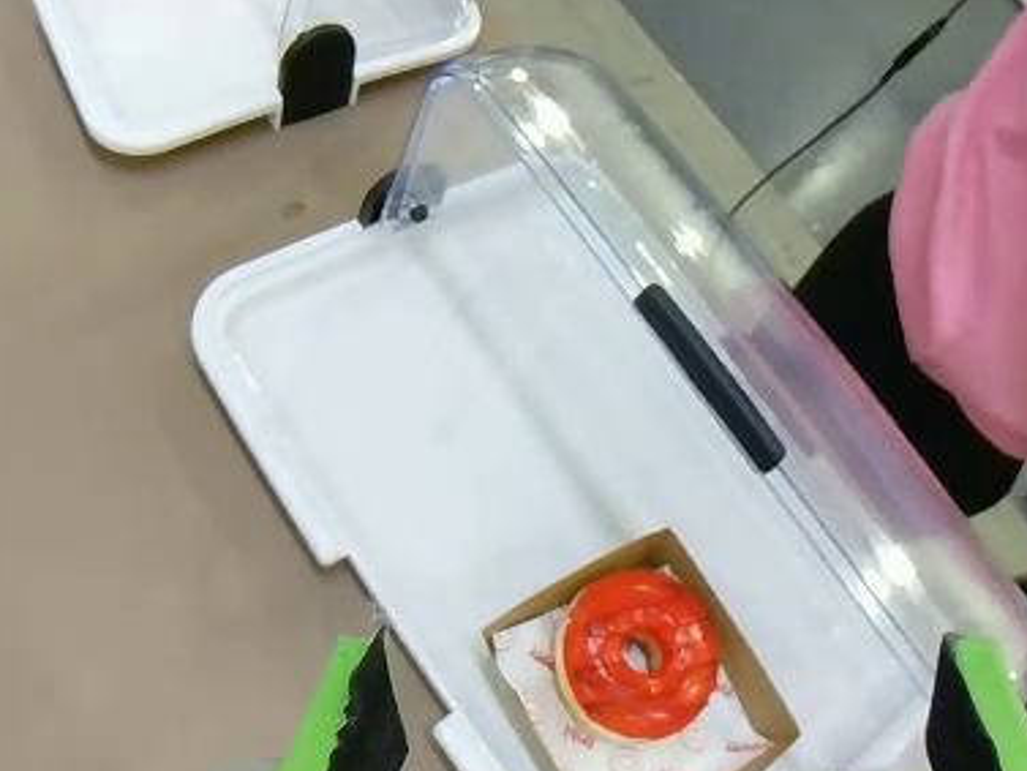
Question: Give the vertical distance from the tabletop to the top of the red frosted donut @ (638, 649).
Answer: Roughly 1.8 inches

